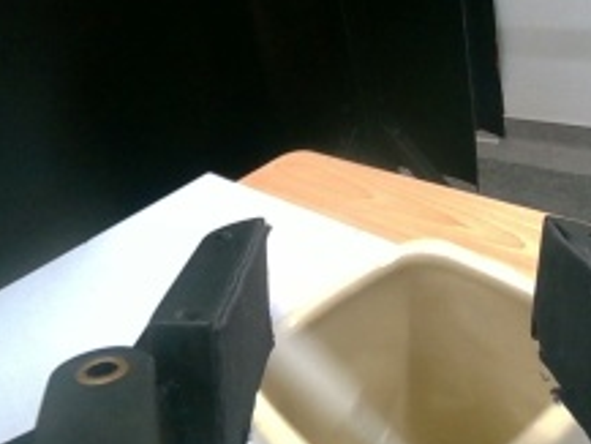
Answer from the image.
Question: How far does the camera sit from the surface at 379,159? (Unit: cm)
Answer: Along the camera's viewing axis, the surface at 379,159 is 139.2 centimeters out.

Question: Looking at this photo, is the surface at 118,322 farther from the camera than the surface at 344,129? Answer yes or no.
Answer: No

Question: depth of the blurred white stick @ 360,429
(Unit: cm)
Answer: The picture puts the blurred white stick @ 360,429 at a depth of 20.8 centimeters.

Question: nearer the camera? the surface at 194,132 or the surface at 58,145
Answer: The surface at 194,132 and the surface at 58,145 differ in depth, and the closer of them is the surface at 58,145.

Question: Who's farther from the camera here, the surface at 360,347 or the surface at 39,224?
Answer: When the surface at 360,347 and the surface at 39,224 are compared by camera distance, the farther is the surface at 39,224.

